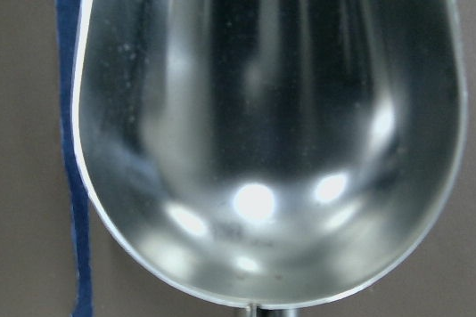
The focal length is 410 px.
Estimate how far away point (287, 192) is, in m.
0.130
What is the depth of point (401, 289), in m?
0.176
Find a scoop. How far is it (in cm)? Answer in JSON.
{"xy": [269, 144], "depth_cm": 13.3}
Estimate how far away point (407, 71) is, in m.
0.128
